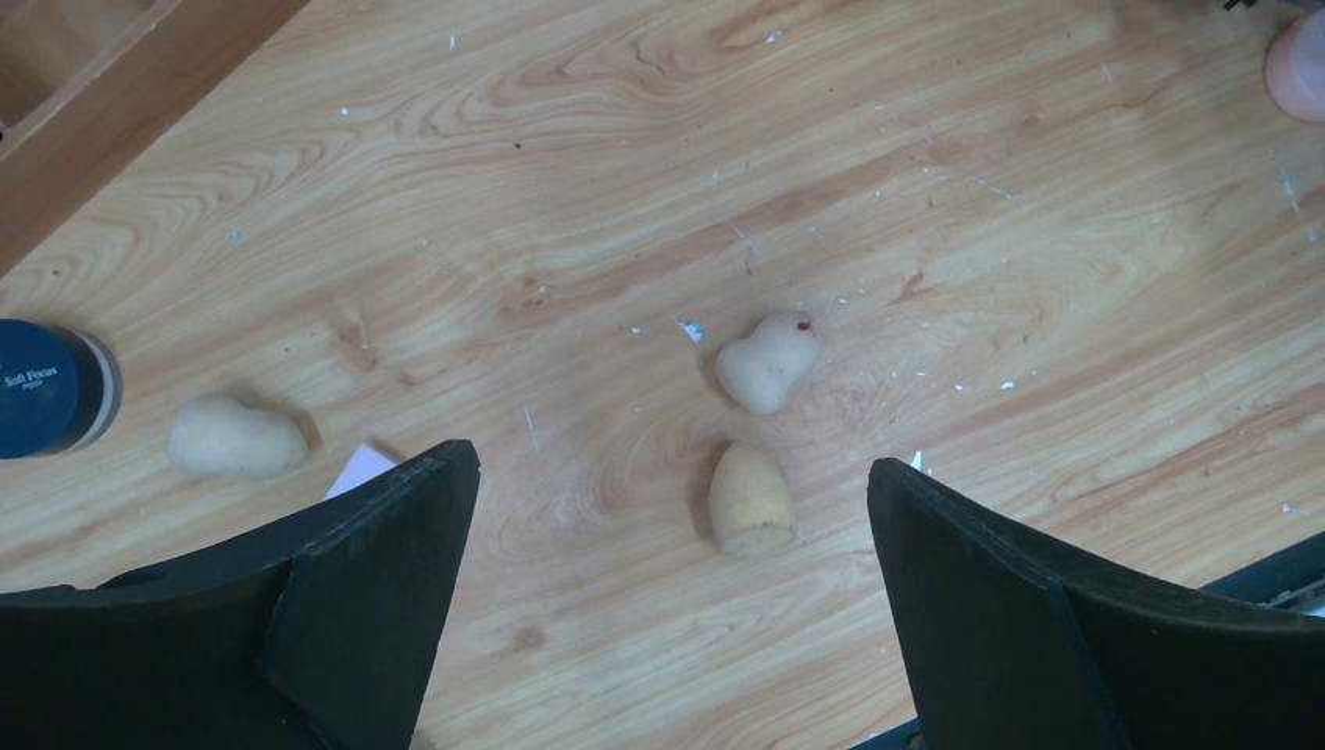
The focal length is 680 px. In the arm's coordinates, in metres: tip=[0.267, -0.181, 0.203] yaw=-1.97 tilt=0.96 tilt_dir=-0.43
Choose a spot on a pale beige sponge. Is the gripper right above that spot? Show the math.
Pale beige sponge: at (752, 508)
Going straight down, the gripper lands at: (659, 453)
Error right in the picture ~ 0.041 m
Error up in the picture ~ -0.023 m
Picture right, in the arm's axes = (cos(yaw), sin(yaw)) = (cos(-1.97), sin(-1.97)) = (-0.389, -0.921)
Picture up, in the arm's axes = (-sin(yaw), cos(yaw)) = (0.921, -0.389)
Move = error right * picture right + error up * picture up = 0.041 * (-0.389, -0.921) + (-0.023) * (0.921, -0.389) = (-0.037, -0.029) m
New position = tip + move = (0.267, -0.181) + (-0.037, -0.029) = (0.230, -0.210) m
Length of the move = sqrt((-0.037)**2 + (-0.029)**2) = 0.047 m
Lined up (within 0.02 m)? 0.047 >= 0.02, so no
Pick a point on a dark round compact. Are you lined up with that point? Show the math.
Dark round compact: at (61, 383)
Going straight down, the gripper lands at: (659, 453)
Error right in the picture ~ -0.271 m
Error up in the picture ~ 0.028 m
Picture right, in the arm's axes = (cos(yaw), sin(yaw)) = (cos(-1.97), sin(-1.97)) = (-0.389, -0.921)
Picture up, in the arm's axes = (-sin(yaw), cos(yaw)) = (0.921, -0.389)
Move = error right * picture right + error up * picture up = -0.271 * (-0.389, -0.921) + 0.028 * (0.921, -0.389) = (0.131, 0.239) m
New position = tip + move = (0.267, -0.181) + (0.131, 0.239) = (0.398, 0.058) m
Length of the move = sqrt(0.131**2 + 0.239**2) = 0.273 m
Lined up (within 0.02 m)? 0.273 >= 0.02, so no
